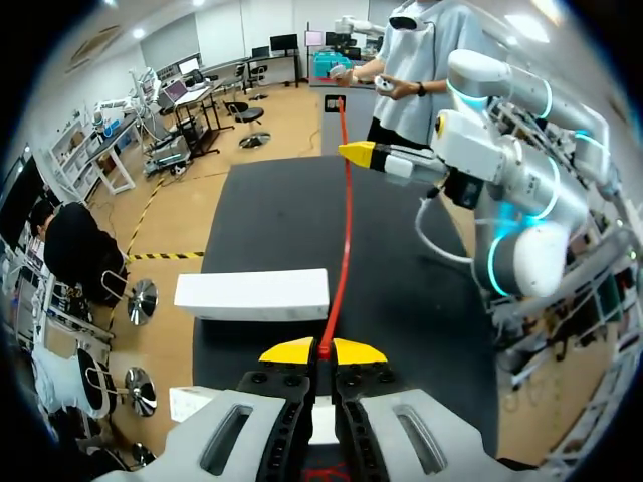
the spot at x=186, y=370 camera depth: 96 cm.
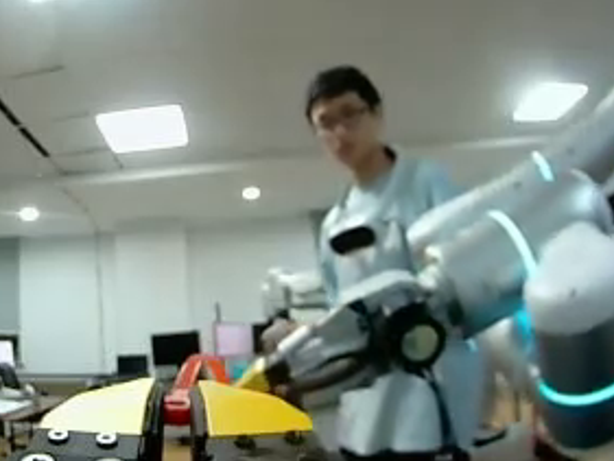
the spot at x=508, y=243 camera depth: 40 cm.
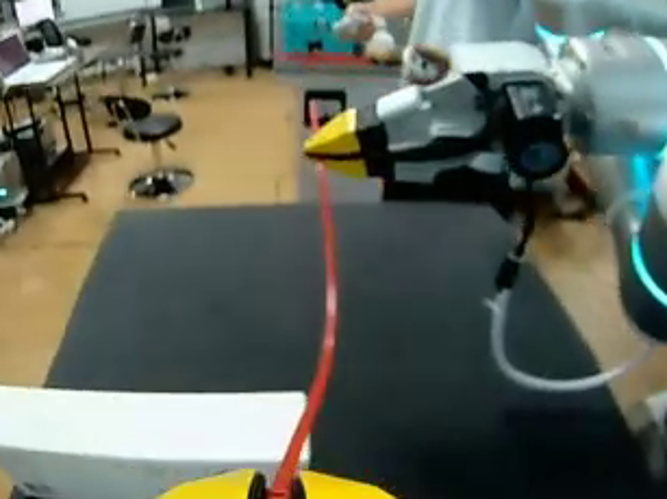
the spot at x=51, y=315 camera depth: 157 cm.
